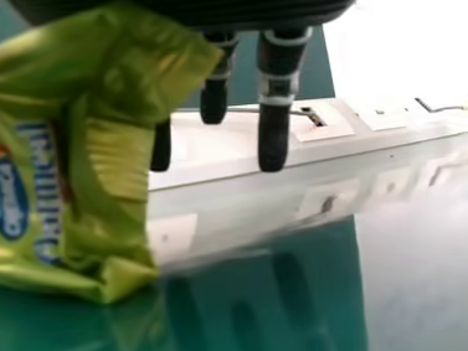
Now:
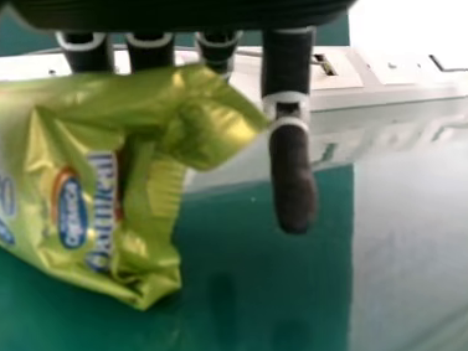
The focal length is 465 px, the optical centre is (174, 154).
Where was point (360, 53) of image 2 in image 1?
[347, 103]
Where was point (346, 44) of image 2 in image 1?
[332, 95]
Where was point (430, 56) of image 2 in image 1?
[415, 99]
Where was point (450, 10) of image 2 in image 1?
[428, 54]
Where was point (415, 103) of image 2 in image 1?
[407, 146]
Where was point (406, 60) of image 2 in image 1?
[392, 105]
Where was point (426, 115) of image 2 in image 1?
[420, 158]
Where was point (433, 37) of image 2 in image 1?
[416, 82]
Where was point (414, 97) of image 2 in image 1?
[405, 140]
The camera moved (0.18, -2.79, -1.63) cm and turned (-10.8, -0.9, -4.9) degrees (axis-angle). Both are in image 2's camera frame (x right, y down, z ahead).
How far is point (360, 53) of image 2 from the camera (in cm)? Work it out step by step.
In image 1: (347, 103)
Lens distortion: too large to triangulate
Depth by eye ≈ 70.3 cm
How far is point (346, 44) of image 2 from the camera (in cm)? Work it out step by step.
In image 1: (332, 95)
Lens distortion: too large to triangulate
Depth by eye ≈ 74.5 cm
